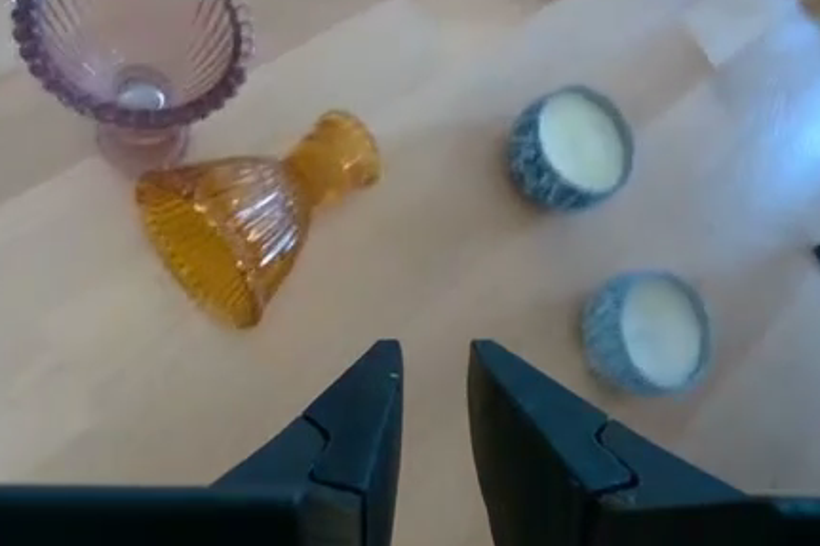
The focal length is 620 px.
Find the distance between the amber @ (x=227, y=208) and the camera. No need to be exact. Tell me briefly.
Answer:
From the viewpoint of this photo, the amber @ (x=227, y=208) is 9 in away.
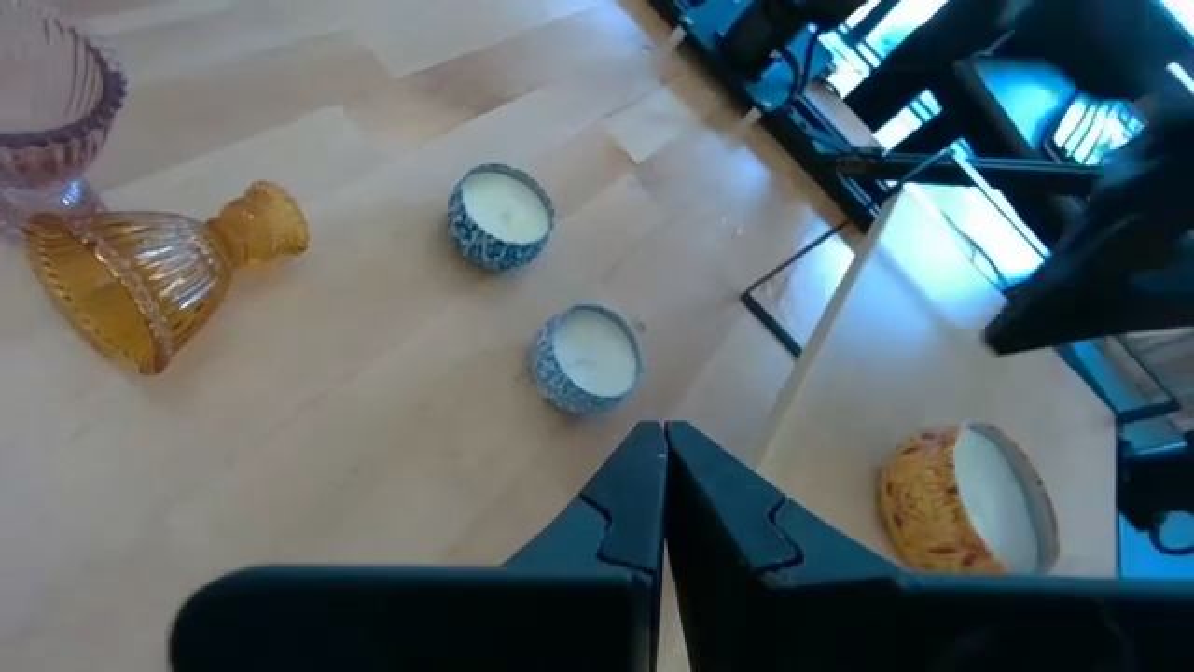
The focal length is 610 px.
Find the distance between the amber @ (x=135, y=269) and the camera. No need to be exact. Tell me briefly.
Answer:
From the viewpoint of this photo, the amber @ (x=135, y=269) is 9 in away.
